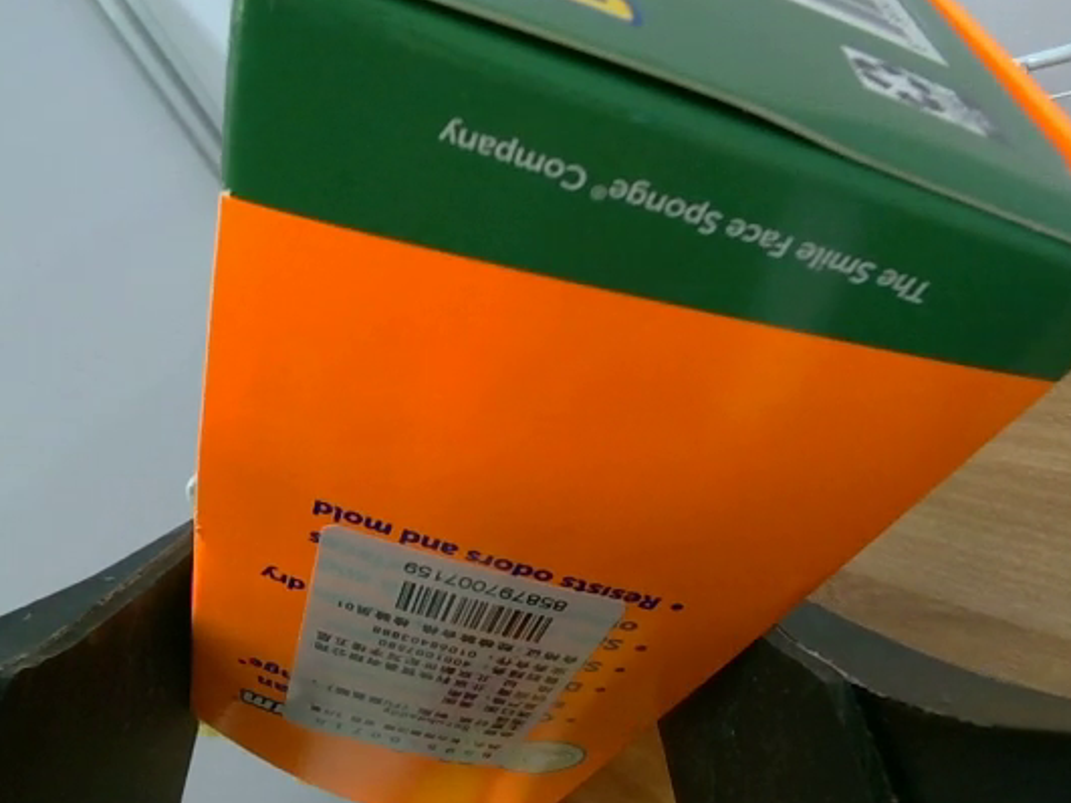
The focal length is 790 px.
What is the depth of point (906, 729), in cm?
6.2
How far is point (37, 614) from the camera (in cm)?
9.4
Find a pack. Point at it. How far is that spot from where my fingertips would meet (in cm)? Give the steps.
Where the fingertips would meet: pixel (427, 527), depth ≈ 14.9 cm
Pack: pixel (610, 416), depth ≈ 6.8 cm
Ahead = object depth - fingertip depth = 6.8 - 14.9 = -8.1 cm
Right of the fingertips ≈ 1.8 cm
Down from the fingertips ≈ -2.0 cm
Total distance = √(ahead² + right² + down²) = √((-8.1)² + 1.8² + (-2.0)²) = 8.5 cm
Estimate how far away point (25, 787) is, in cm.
7.4
